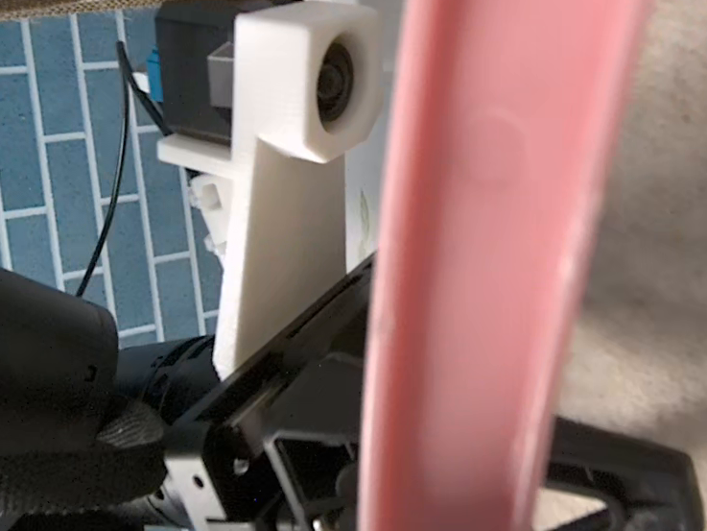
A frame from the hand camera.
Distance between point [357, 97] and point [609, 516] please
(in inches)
About 3.8in
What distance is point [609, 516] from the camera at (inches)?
About 5.2in
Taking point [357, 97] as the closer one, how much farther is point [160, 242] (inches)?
About 21.6in
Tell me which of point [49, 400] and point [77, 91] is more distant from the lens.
Point [77, 91]
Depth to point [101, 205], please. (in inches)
About 26.3in
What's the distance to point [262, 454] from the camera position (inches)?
About 6.3in
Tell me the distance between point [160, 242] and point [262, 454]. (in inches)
About 22.2in
